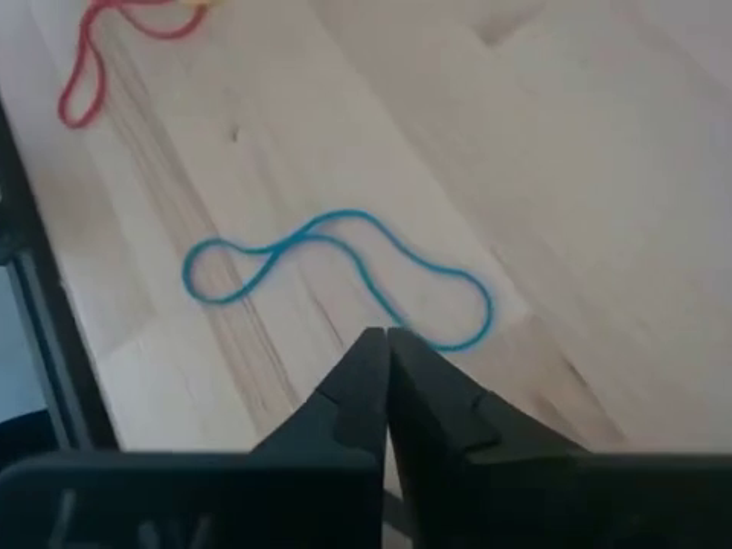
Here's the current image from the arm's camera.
pixel (648,229) depth estimate: 17.2 cm.
camera depth of pixel (328,232): 20.9 cm.
pixel (250,275) camera distance: 21.7 cm.
pixel (287,346) camera depth: 20.6 cm.
pixel (382,98) depth estimate: 21.3 cm.
camera depth of pixel (333,244): 20.7 cm.
distance from camera to pixel (197,237): 23.0 cm.
